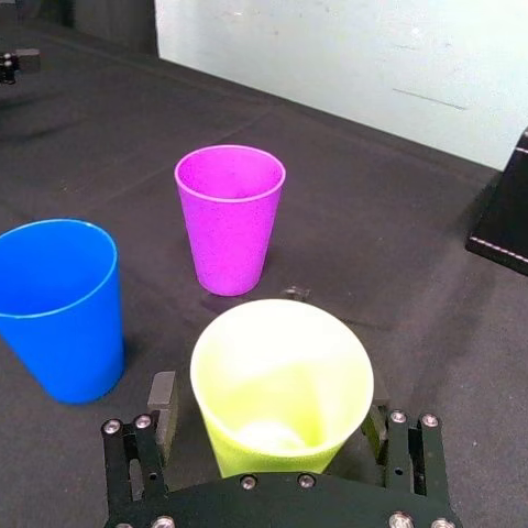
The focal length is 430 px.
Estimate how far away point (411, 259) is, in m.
0.323
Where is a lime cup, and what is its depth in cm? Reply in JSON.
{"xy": [281, 362], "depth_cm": 18.9}
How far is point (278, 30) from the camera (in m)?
0.790
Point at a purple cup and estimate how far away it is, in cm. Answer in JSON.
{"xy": [229, 218], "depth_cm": 23.5}
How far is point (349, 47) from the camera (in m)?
0.720
